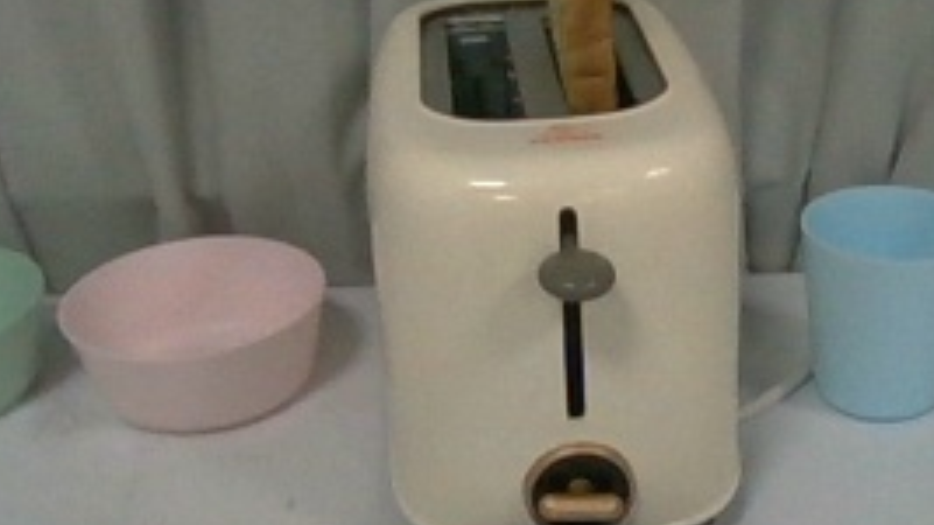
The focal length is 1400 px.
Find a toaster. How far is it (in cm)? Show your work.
Pixel: (554, 250)
Edge pixels: (376, 274), (739, 252)
Size in pixels = √((739 − 376)² + (274 − 252)²) = 364 px
True size ≈ 12.3 cm
Depth = focal length × true size ÷ size in pixels = 1400 × 12.3 ÷ 364 = 47.3 cm
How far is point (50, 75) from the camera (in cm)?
64.3
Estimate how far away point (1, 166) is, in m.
0.672
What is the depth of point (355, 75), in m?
0.644
